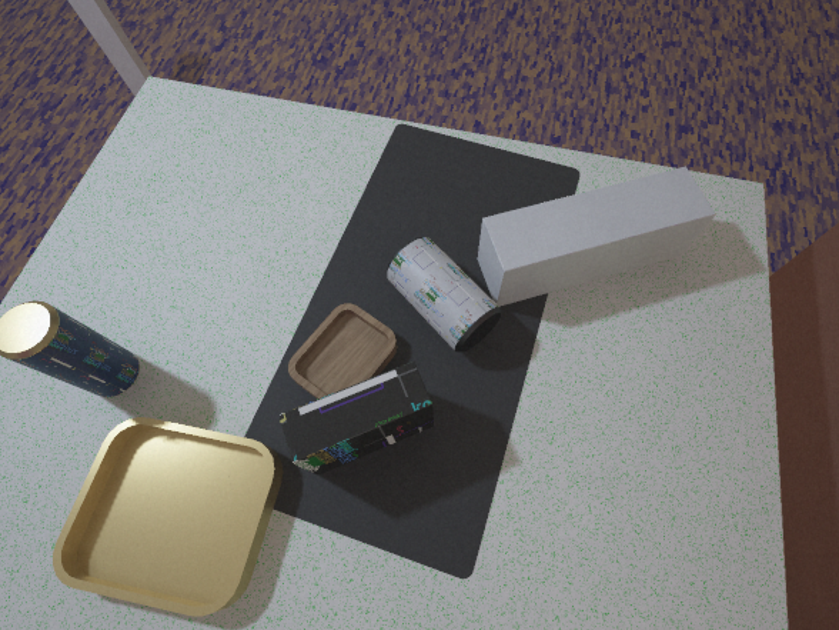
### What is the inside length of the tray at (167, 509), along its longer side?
15.8 cm.

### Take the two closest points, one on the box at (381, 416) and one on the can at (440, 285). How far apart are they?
5.1 cm.

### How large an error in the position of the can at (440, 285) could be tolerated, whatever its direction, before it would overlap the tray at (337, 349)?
3.5 cm.

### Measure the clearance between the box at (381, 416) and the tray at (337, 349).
0.7 cm.

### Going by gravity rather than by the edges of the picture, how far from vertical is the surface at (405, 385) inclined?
90°.

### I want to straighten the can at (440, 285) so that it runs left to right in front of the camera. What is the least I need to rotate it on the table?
50°.

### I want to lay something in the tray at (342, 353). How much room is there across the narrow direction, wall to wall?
6.7 cm.

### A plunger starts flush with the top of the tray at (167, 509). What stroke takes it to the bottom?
2.2 cm.

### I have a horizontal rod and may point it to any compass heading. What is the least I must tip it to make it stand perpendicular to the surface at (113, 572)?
89°.

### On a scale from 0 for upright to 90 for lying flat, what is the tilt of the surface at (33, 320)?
90°.

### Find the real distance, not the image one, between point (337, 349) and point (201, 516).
20.3 cm.

